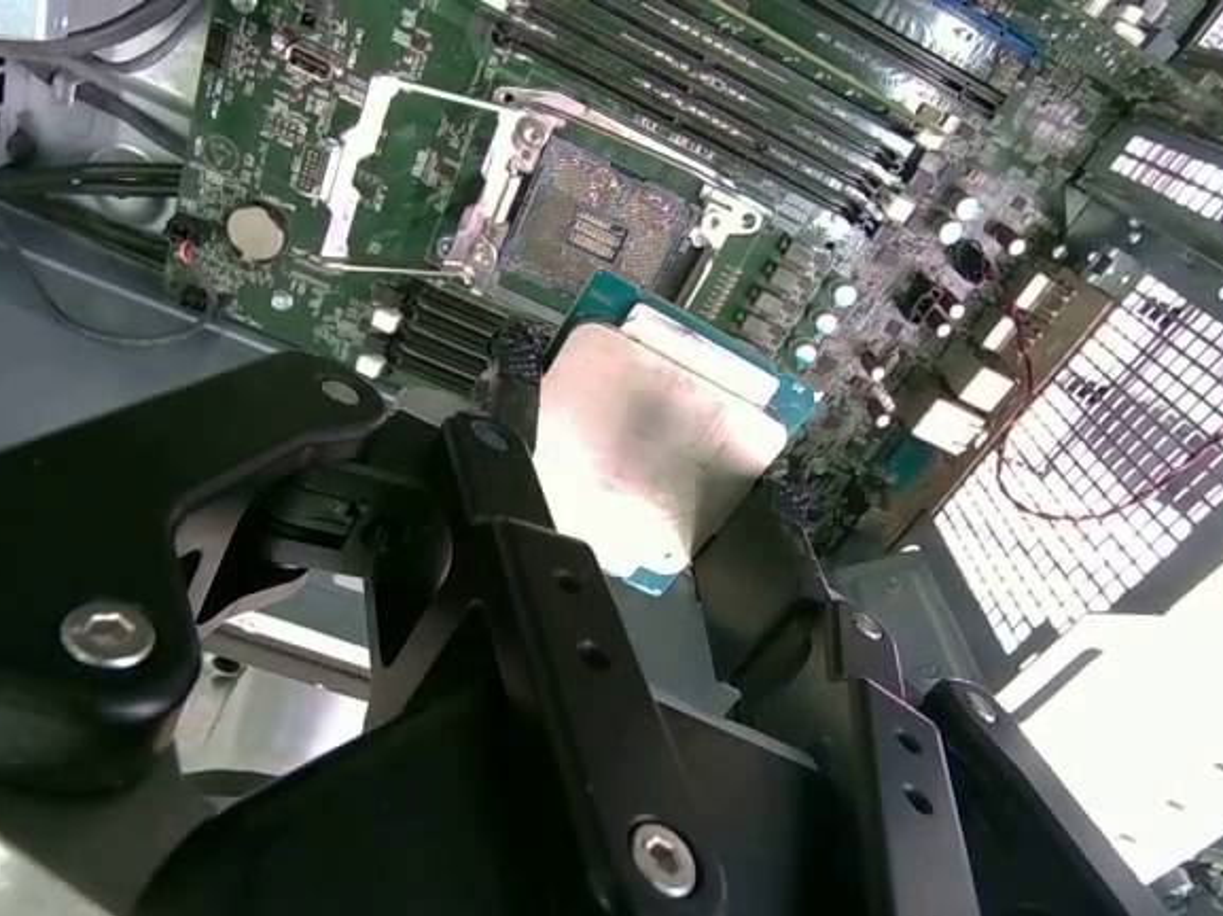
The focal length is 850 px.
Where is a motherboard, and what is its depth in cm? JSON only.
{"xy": [834, 179], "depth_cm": 29.0}
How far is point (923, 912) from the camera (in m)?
0.069
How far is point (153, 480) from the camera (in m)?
0.080
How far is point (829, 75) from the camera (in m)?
0.271
